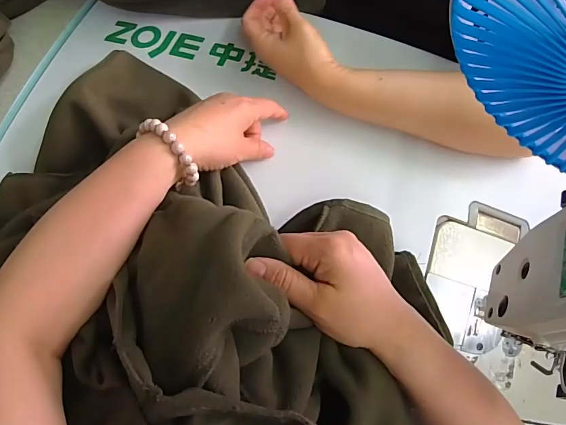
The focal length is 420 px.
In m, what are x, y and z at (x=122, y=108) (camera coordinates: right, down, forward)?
(-0.163, -0.105, 0.396)

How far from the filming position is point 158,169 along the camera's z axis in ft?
0.98

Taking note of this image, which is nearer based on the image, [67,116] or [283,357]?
[283,357]

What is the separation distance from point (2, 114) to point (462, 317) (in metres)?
0.56

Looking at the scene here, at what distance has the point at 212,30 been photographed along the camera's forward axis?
18.51 inches

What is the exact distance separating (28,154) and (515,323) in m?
0.50

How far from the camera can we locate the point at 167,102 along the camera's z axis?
16.11 inches

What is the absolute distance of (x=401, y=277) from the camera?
35.2 centimetres

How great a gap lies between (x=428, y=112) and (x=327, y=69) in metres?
0.11

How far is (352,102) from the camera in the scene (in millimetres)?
405

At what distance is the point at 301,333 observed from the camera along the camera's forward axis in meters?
0.28

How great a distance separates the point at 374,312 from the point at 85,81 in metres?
0.34

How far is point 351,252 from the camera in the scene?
10.92 inches

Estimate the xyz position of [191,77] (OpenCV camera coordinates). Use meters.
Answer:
(-0.100, -0.149, 0.440)

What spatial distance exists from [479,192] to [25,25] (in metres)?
0.62

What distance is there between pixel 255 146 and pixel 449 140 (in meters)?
0.21

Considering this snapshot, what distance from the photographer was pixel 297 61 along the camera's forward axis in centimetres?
38.5

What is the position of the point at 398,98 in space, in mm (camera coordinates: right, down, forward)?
(115, -112, 392)

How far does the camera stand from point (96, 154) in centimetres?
36.6
